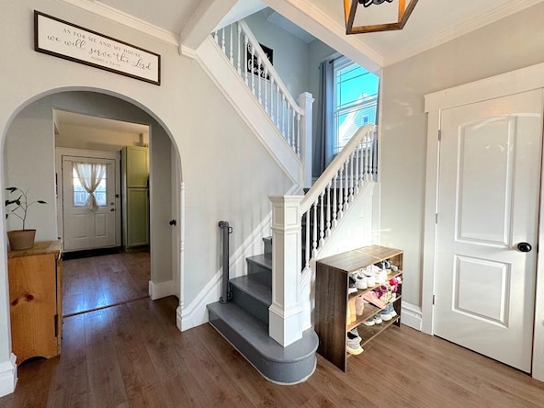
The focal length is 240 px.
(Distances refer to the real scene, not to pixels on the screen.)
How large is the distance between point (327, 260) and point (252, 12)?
9.77ft

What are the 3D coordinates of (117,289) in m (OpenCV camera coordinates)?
(-2.03, 1.11, 3.29)

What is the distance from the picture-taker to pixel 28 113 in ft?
8.09

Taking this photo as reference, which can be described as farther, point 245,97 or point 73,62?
point 245,97

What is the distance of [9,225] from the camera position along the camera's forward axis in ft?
7.81

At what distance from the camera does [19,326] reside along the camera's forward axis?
5.96ft

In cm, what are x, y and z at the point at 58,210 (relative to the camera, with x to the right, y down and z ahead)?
(-421, 13, 495)

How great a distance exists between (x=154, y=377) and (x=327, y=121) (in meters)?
3.82

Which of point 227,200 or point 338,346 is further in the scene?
point 227,200

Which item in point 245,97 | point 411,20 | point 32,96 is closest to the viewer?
point 32,96

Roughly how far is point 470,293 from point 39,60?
3596 millimetres

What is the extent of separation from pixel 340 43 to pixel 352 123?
1.82 metres

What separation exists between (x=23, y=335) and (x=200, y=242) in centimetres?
136

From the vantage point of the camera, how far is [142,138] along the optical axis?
18.7 ft

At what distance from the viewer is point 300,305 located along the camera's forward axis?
1881 millimetres

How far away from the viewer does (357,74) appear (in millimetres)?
3777

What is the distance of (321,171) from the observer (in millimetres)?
4023

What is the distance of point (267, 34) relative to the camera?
4087mm

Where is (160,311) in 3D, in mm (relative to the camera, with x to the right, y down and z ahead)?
(-1181, 1147, 2652)

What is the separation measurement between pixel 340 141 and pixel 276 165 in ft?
5.46

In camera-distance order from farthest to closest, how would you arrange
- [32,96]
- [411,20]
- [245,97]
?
[245,97] → [411,20] → [32,96]

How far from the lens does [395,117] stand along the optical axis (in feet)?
7.90

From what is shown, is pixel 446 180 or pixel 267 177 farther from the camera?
pixel 267 177
